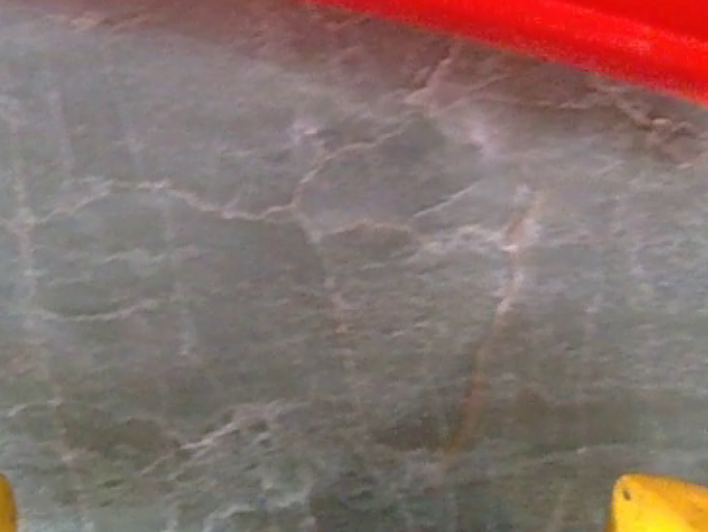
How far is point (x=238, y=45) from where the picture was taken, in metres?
0.108
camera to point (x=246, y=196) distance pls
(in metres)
0.110
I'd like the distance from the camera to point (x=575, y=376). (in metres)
0.114
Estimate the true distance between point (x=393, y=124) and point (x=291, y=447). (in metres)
0.050
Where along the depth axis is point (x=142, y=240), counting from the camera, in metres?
0.110
